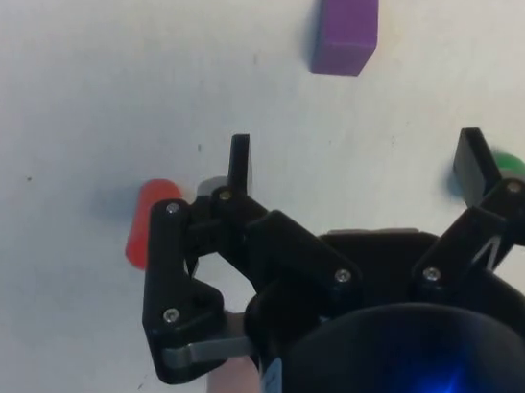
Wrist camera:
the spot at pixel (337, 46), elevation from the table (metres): 0.033
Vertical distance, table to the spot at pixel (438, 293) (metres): 0.241
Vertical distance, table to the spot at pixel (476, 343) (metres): 0.259
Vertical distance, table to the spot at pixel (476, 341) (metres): 0.258
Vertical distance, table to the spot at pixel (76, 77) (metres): 0.000
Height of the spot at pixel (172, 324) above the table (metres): 0.233
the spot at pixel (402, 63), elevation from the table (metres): 0.000
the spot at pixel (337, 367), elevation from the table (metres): 0.260
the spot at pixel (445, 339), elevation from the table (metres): 0.258
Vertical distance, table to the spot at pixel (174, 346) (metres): 0.235
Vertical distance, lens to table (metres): 0.333
